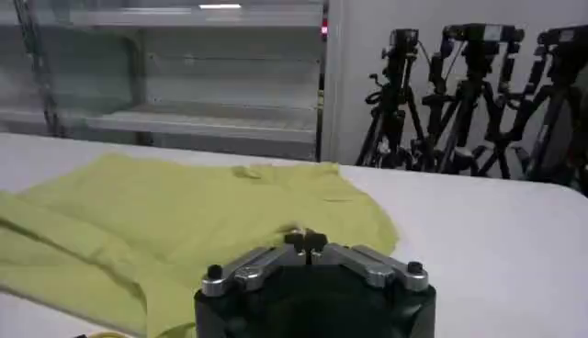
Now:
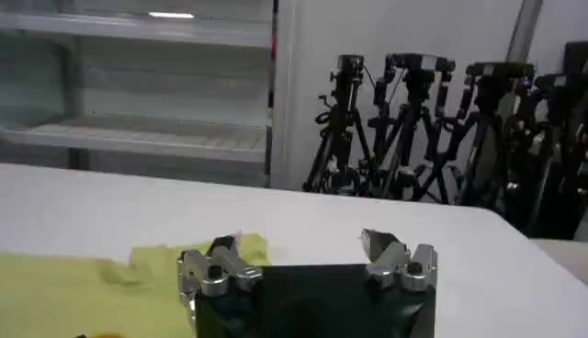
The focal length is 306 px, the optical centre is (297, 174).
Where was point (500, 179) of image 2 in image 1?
[576, 159]
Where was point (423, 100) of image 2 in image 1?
[484, 75]
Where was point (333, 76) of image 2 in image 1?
[385, 54]
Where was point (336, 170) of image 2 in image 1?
[387, 150]
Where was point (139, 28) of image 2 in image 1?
[195, 16]
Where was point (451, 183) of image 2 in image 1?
[515, 165]
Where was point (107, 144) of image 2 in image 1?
[169, 128]
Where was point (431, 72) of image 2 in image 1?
[495, 43]
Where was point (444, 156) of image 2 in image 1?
[507, 136]
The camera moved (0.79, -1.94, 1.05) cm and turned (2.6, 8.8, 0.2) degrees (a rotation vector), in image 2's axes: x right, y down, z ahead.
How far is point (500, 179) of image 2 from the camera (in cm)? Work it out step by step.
In image 1: (576, 159)
Lens distortion: small
With the camera's turn undone = (576, 159) rotated by (-2.6, -8.8, -0.2) degrees = (500, 173)
Disparity in y = 173 − 179 = -6 px, too small to triangulate
Estimated depth ≈ 103.6 cm
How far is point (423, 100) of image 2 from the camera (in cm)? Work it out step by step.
In image 1: (484, 75)
Lens distortion: small
With the camera's turn undone = (484, 75) rotated by (-2.6, -8.8, -0.2) degrees = (422, 96)
Disparity in y = 96 − 100 = -4 px, too small to triangulate
Estimated depth ≈ 109.9 cm
